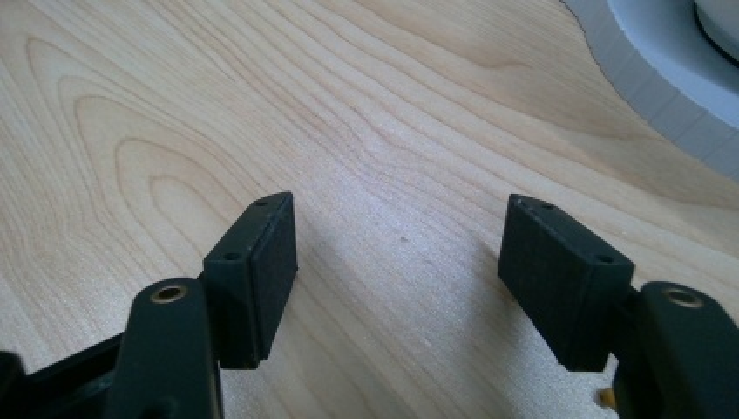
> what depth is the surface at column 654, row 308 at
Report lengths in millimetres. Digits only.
60
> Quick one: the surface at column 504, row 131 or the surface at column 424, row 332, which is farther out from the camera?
surface at column 504, row 131
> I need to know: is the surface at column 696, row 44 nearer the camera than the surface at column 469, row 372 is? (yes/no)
no
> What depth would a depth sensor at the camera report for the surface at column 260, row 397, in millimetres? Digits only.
90
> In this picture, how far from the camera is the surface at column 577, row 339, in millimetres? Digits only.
69
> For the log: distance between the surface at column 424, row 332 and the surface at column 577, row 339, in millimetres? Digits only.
38
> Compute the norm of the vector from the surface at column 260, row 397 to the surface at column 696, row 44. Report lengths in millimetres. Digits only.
181
